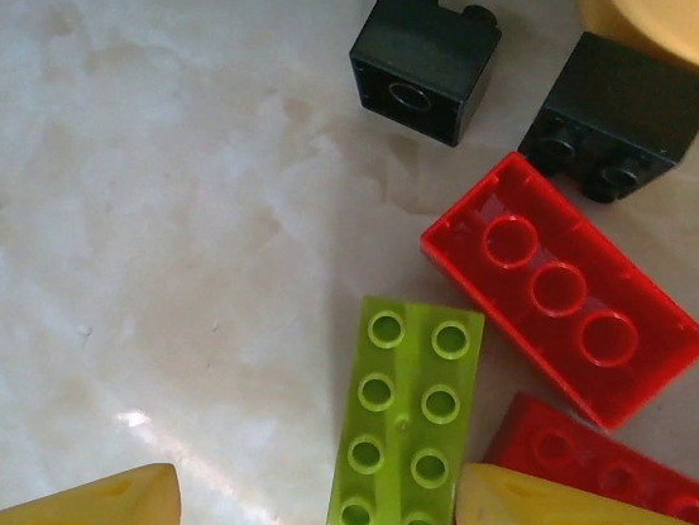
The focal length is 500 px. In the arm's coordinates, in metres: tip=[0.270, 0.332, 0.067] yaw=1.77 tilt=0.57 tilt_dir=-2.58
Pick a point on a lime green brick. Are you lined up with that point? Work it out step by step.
Lime green brick: pixel (405, 429)
Spot straight below the gripper: (348, 449)
Offset right in the picture ≈ 0.013 m
Offset up in the picture ≈ 0.005 m
Picture right, in the arm's axes = (cos(yaw), sin(yaw)) = (cos(1.77), sin(1.77)) = (-0.198, 0.980)
Picture up, in the arm's axes = (-sin(yaw), cos(yaw)) = (-0.980, -0.198)
Move = offset right × picture right + offset up × picture up = 0.013 × (-0.198, 0.980) + 0.005 × (-0.980, -0.198) = (-0.007, 0.012) m
Goal = tip + move = (0.270, 0.332) + (-0.007, 0.012) = (0.263, 0.344) m
Length of the move = √((-0.007)² + 0.012²) = 0.014 m
Lined up (within 0.02 m)? 0.014 < 0.02, so yes
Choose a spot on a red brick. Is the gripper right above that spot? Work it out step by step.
Red brick: pixel (563, 296)
Spot straight below the gripper: (348, 449)
Offset right in the picture ≈ 0.051 m
Offset up in the picture ≈ 0.038 m
Picture right, in the arm's axes = (cos(yaw), sin(yaw)) = (cos(1.77), sin(1.77)) = (-0.198, 0.980)
Picture up, in the arm's axes = (-sin(yaw), cos(yaw)) = (-0.980, -0.198)
Move = offset right × picture right + offset up × picture up = 0.051 × (-0.198, 0.980) + 0.038 × (-0.980, -0.198) = (-0.047, 0.042) m
Goal = tip + move = (0.270, 0.332) + (-0.047, 0.042) = (0.223, 0.374) m
Length of the move = √((-0.047)² + 0.042²) = 0.063 m
Lined up (within 0.02 m)? 0.063 ≥ 0.02, so no
